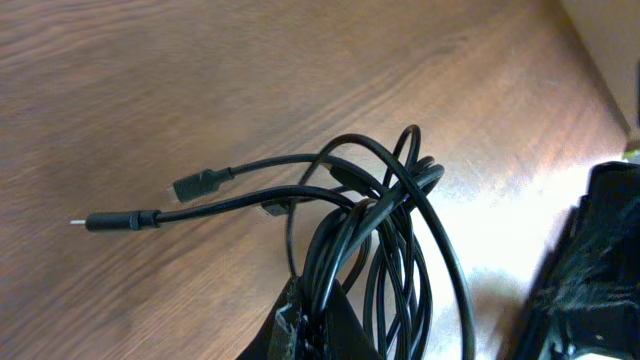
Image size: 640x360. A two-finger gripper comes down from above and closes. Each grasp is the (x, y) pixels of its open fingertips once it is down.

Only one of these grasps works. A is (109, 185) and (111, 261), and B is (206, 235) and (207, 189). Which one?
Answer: B

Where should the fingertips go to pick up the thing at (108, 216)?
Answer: [[98, 235], [240, 203]]

